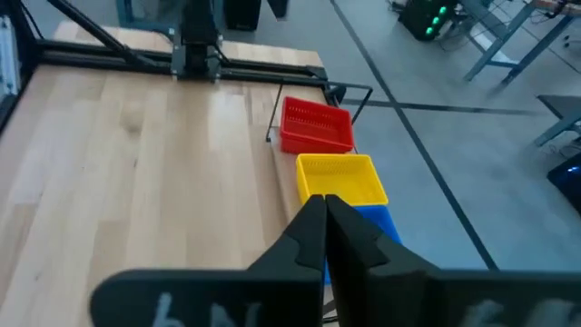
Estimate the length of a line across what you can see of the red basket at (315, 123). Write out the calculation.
Real size: about 15.4 cm
Edges: (280, 125), (350, 125)
Size in pixels = 350 - 280 = 70 px
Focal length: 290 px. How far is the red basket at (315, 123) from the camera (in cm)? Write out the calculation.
Depth = focal length * real size / size in pixels = 290 * 15.4 / 70 = 63.8 cm
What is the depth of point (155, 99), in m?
0.707
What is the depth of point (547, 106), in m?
3.178
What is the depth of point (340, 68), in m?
2.676
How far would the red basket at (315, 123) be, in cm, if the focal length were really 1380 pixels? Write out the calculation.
Depth = focal length * real size / size in pixels = 1380 * 15.4 / 70 = 303.6 cm
